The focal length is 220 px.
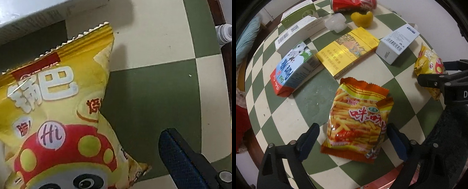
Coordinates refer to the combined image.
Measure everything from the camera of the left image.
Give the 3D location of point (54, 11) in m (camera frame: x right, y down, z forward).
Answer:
(-0.029, -0.040, 0.098)

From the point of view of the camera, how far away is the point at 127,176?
99mm

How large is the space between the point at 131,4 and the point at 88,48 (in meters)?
0.054

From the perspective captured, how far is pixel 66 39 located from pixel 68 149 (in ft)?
0.230

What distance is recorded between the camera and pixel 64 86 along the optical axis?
3.49 inches

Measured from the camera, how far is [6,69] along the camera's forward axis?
12.2 cm

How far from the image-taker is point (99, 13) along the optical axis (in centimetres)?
12.6

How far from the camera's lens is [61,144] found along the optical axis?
0.270ft

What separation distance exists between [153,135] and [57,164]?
0.072m

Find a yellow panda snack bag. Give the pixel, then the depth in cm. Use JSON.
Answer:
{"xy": [63, 128], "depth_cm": 8.4}

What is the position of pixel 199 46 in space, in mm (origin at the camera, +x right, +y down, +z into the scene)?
(57, -30, 136)

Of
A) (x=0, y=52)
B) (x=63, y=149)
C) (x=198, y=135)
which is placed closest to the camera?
(x=63, y=149)

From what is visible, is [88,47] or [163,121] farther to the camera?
[163,121]

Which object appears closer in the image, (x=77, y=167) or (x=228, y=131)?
(x=77, y=167)

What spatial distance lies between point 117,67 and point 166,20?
4.4 cm

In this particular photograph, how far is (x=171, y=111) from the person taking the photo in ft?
0.449

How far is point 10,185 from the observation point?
3.44 inches

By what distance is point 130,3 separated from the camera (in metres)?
0.128
